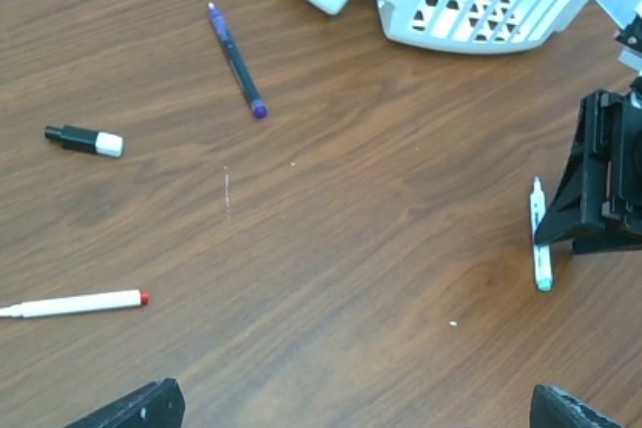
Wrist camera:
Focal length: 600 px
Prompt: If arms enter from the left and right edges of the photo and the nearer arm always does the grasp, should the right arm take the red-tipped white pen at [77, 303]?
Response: No

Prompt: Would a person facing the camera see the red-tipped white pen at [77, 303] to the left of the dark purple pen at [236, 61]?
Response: No

